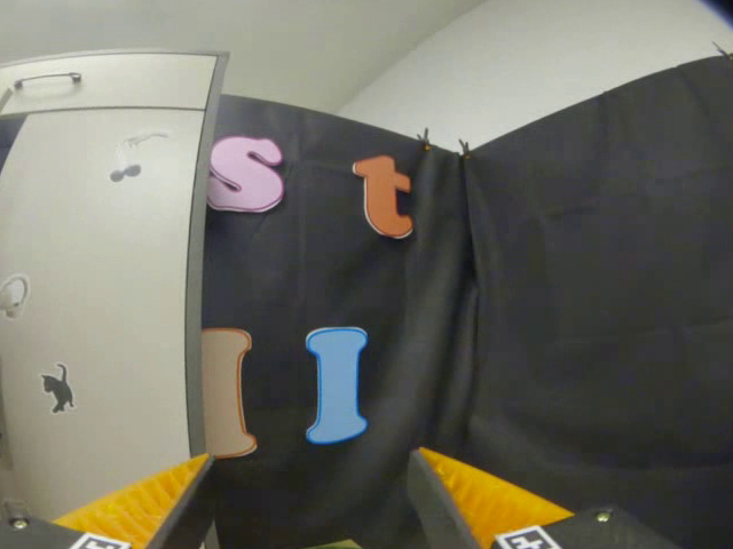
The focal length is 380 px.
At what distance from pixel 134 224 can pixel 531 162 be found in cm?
93.6

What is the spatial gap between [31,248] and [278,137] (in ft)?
2.379

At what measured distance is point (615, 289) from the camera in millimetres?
657

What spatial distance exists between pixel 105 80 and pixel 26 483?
0.595 metres

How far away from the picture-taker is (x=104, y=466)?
25.0 cm

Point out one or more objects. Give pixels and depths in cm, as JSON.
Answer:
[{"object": "black cloth wall", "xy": [605, 321], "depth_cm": 66.4}]

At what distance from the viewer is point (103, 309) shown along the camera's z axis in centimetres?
29.5

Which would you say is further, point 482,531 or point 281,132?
point 281,132

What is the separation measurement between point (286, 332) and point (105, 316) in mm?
515

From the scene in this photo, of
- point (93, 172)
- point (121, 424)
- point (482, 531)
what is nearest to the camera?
point (482, 531)

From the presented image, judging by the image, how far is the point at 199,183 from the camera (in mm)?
376

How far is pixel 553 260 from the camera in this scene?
2.633ft

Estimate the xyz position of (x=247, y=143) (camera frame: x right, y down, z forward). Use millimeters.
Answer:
(-281, -378, 827)

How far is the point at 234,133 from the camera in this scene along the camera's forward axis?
82.1 centimetres

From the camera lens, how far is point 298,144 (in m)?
0.894

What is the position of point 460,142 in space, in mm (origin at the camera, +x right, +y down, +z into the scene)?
(344, -527, 1191)

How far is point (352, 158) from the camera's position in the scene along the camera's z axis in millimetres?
949

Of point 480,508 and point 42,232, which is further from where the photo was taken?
point 42,232
